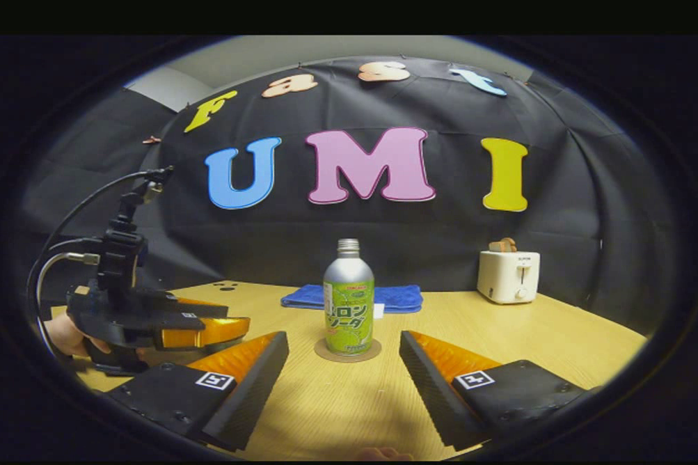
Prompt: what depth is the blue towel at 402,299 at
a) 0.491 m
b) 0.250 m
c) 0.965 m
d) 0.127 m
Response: a

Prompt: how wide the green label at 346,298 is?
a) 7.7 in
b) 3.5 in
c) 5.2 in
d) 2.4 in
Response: d

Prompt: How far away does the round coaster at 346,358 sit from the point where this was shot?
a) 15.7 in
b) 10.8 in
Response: b

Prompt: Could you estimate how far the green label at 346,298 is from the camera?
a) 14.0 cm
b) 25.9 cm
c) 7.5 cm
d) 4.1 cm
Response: b

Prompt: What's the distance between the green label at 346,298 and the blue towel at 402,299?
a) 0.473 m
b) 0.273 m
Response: b

